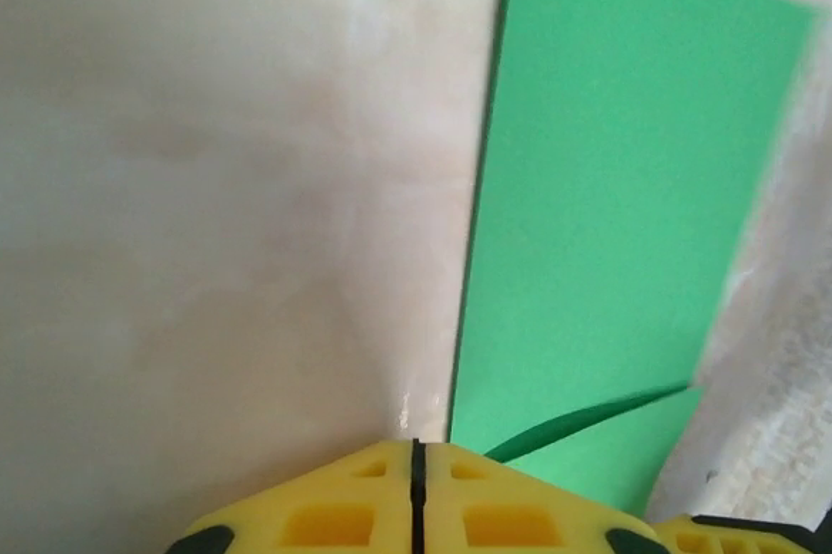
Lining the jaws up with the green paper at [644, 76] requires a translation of 4.3 centimetres to the right and 5.8 centimetres up.
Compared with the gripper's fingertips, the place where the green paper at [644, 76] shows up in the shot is higher.
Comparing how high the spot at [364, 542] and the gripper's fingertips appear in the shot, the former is lower.
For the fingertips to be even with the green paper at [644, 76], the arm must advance 4.4 centimetres.
